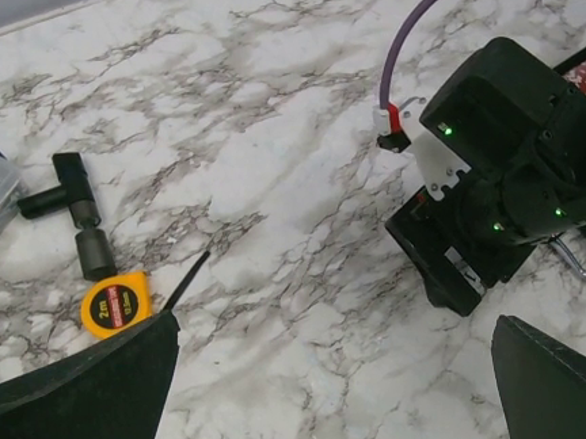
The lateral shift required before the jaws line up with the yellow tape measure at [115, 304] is eight inches left.
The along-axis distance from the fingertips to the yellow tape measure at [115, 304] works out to seven inches.
